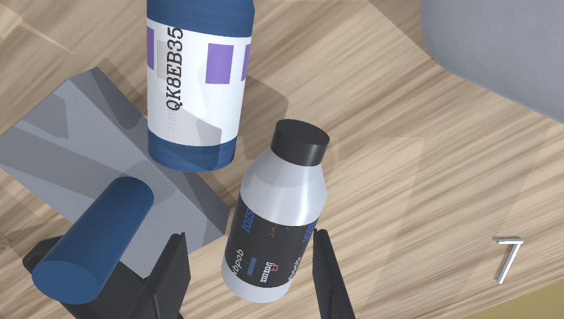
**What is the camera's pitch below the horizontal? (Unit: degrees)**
61°

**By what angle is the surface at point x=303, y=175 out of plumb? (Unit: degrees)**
57°

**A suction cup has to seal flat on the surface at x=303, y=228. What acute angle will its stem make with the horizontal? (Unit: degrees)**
58°

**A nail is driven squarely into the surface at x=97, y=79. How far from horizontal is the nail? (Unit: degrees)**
0°

